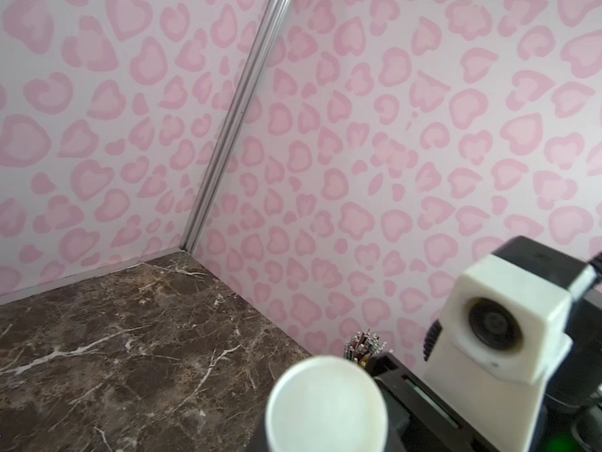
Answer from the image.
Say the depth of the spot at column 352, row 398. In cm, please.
6.2 cm
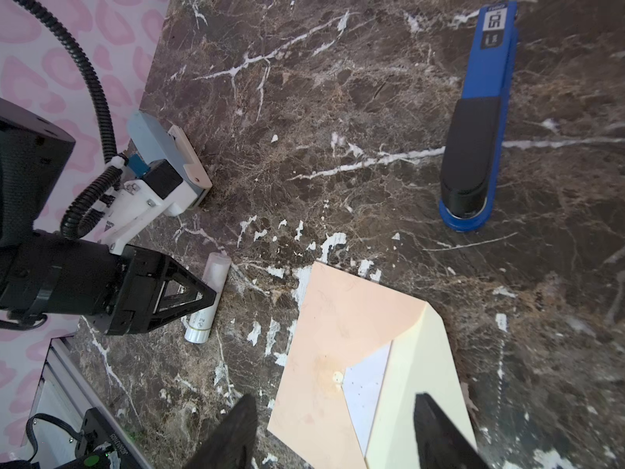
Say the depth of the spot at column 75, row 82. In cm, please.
51.9 cm
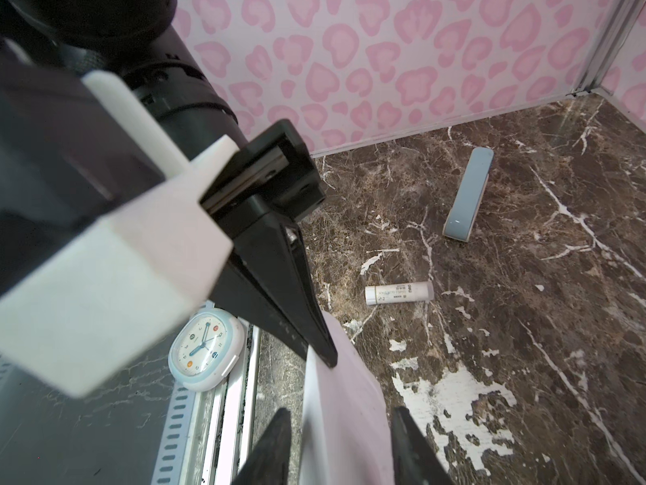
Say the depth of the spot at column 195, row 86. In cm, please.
14.2 cm
